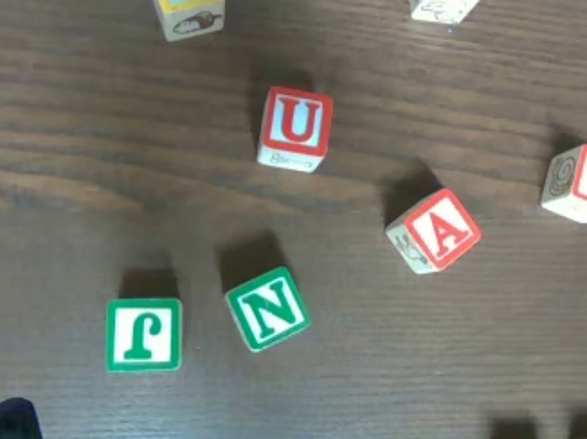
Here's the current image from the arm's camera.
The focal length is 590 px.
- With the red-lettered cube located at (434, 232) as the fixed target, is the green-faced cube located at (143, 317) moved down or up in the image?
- up
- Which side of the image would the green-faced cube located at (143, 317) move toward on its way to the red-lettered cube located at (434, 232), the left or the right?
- right
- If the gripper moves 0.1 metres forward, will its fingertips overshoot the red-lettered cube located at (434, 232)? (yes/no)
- no
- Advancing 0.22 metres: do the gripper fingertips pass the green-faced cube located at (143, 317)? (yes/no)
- yes
